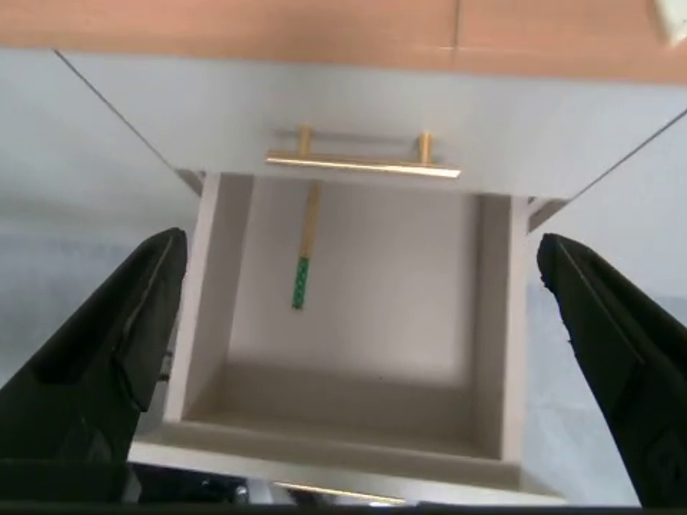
| closer: point (x=407, y=118) or point (x=307, y=278) | point (x=407, y=118) |
| point (x=493, y=52) distance to camera (centimetres) | 24 |
| closer one (point (x=427, y=384), point (x=633, y=192)) | point (x=633, y=192) |
| estimated depth of point (x=417, y=311) (centimetres) | 62 |
| point (x=216, y=427) observed depth (centimetres) | 47 |
| straight-line distance point (x=216, y=427) to point (x=633, y=192) (centimetres) | 44 |
